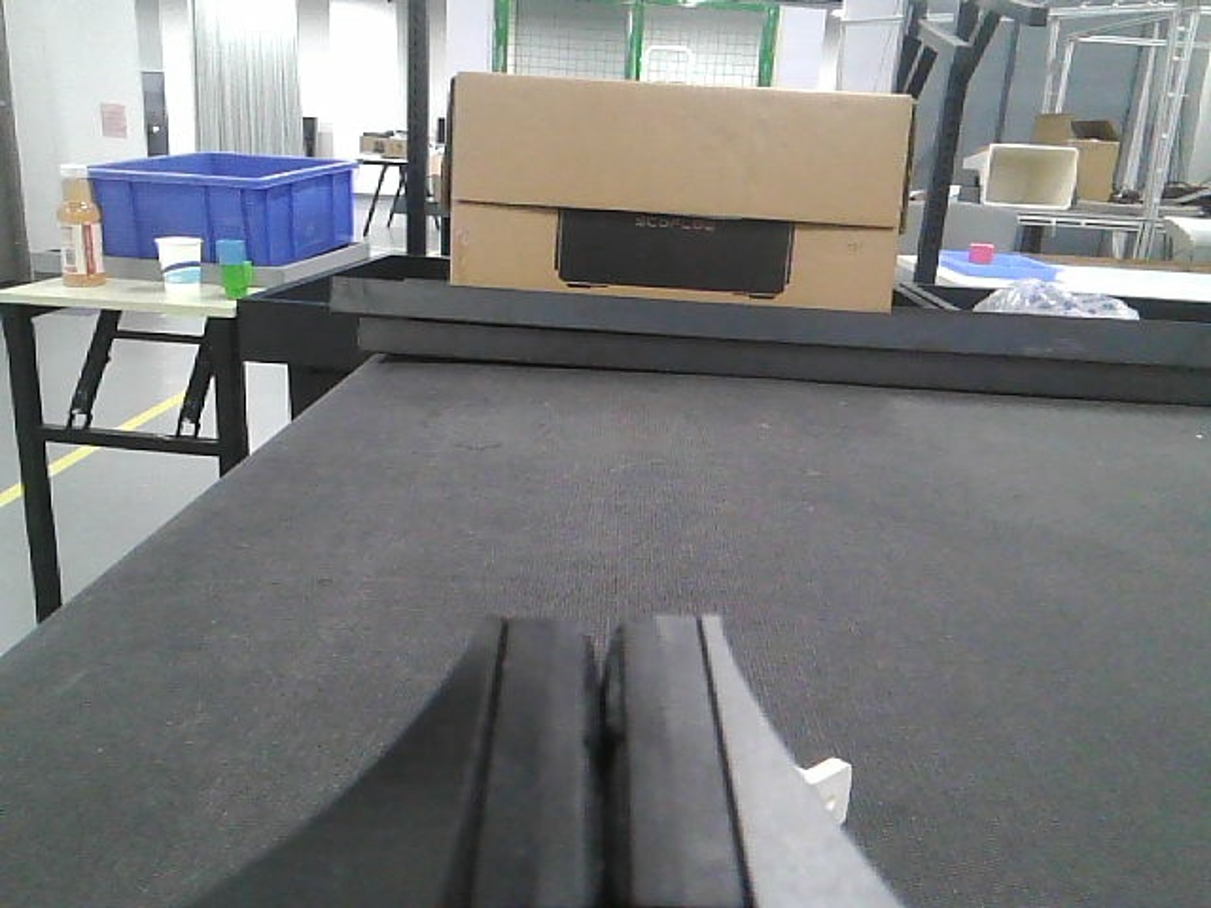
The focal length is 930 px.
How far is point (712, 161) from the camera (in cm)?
94.3
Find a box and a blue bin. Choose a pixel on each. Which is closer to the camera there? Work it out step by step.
Box: at (591, 188), depth ≈ 95.2 cm
Blue bin: at (288, 207), depth ≈ 162.2 cm
Compare the depths: 95.2 < 162.2
Closer to the camera: box
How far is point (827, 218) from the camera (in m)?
0.95
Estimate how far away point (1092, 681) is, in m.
0.45
